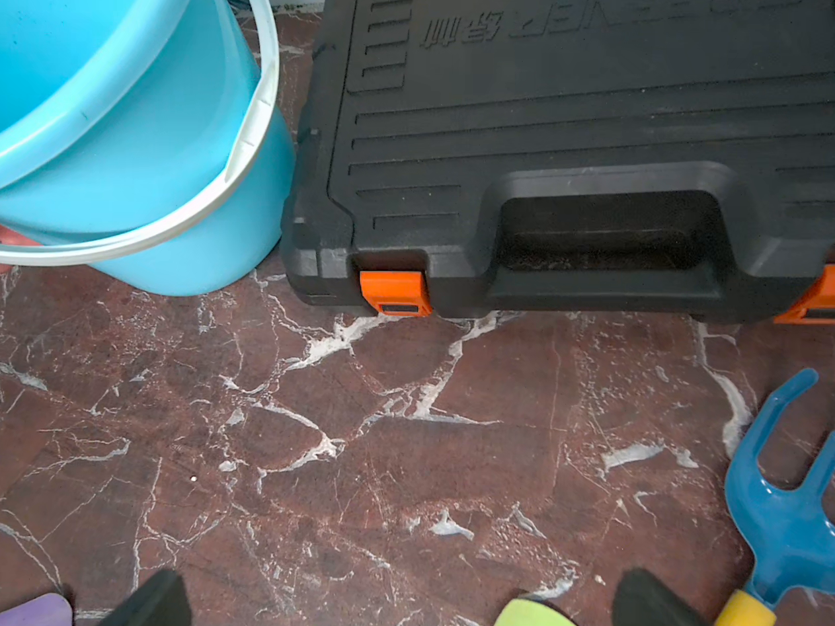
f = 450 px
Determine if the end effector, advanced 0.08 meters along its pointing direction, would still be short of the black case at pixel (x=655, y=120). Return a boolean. true
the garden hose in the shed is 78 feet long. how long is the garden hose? 78 feet
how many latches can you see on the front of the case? two
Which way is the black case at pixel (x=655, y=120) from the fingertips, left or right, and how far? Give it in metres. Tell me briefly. 0.132 meters right.
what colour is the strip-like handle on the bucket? white
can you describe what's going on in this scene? a big plastic case with a recessed handle lies on a reddish-brown marbled floor, next to a bucket. a toy-like fork tool is at the right, and a few other items just poke in along the bottom edge.
